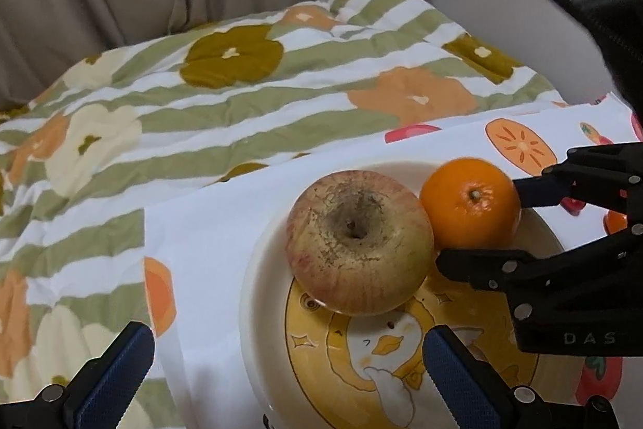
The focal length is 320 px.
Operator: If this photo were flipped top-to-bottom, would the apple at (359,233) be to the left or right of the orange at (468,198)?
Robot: Left
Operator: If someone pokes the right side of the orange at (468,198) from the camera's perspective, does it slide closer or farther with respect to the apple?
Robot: Closer
